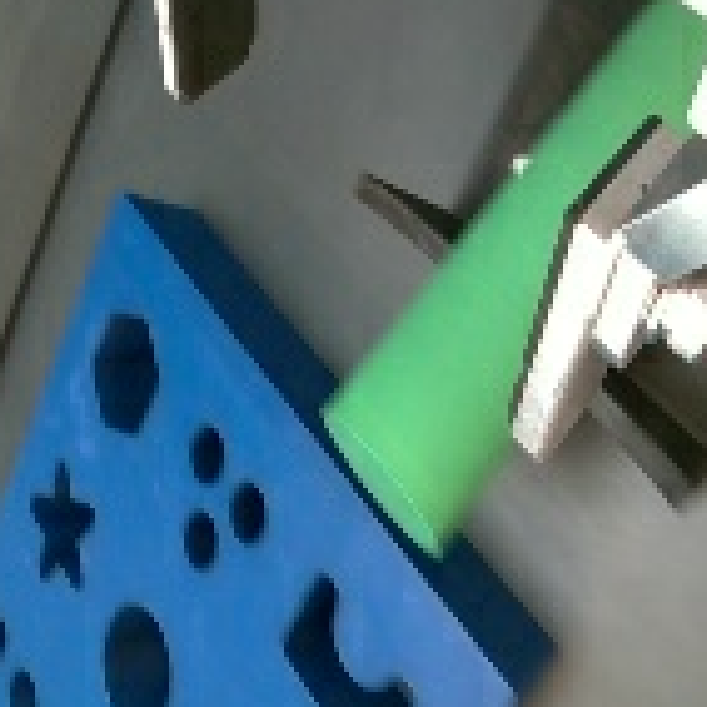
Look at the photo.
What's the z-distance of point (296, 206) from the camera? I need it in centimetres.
Roughly 35.6 centimetres from the viewpoint.
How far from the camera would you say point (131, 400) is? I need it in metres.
The depth is 0.362 metres.
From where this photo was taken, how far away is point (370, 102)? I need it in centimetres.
Point (370, 102) sits about 33.7 centimetres away.
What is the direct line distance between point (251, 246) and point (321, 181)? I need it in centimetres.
About 4.4 centimetres apart.
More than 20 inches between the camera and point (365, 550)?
no
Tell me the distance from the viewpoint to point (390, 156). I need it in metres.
Roughly 0.332 metres from the viewpoint.
